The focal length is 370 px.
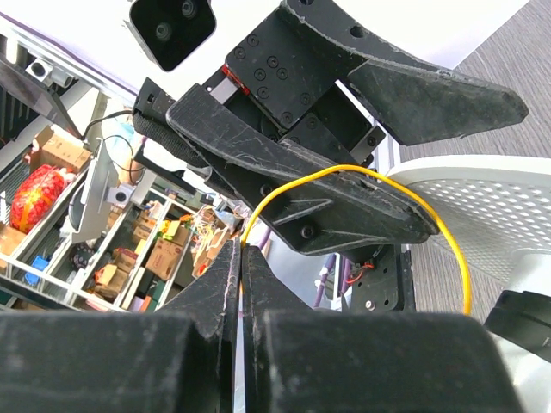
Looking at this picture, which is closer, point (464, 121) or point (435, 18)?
point (464, 121)

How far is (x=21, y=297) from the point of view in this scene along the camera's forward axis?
10.750 feet

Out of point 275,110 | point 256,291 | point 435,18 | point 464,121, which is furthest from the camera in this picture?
point 435,18

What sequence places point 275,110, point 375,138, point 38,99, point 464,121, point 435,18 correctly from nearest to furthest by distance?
point 464,121 → point 275,110 → point 375,138 → point 435,18 → point 38,99

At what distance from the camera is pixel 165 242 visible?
3948mm

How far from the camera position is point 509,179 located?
9.5cm

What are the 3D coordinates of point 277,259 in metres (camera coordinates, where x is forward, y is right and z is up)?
(0.726, 0.002, -0.103)

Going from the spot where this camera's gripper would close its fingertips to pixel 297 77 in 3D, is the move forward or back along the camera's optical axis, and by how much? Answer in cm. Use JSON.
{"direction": "forward", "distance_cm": 4.8}

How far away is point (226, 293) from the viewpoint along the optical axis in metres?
0.09

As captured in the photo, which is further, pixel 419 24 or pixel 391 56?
pixel 419 24

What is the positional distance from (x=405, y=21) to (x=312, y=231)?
512mm

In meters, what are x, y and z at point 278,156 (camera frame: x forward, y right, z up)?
(0.157, 0.001, 0.021)

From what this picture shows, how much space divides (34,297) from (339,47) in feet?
12.97

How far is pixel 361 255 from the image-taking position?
0.44 m

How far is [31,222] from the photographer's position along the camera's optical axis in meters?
3.31

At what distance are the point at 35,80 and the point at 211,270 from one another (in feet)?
2.30

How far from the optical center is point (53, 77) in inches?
26.98

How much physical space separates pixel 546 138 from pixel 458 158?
0.990 feet

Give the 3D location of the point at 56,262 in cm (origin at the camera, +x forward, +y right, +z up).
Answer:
(326.7, -202.0, -52.0)

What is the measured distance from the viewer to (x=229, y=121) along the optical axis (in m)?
0.17

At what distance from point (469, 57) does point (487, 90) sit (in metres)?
0.43

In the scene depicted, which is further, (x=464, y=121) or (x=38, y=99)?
(x=38, y=99)

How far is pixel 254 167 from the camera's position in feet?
0.51

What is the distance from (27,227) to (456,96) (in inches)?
156.37

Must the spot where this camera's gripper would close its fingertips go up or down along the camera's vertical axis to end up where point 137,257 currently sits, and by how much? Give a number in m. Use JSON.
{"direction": "down", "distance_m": 0.502}

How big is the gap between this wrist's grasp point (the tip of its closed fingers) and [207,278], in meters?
0.05

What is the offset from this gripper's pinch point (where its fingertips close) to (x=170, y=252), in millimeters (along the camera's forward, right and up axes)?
(3771, -1114, -477)
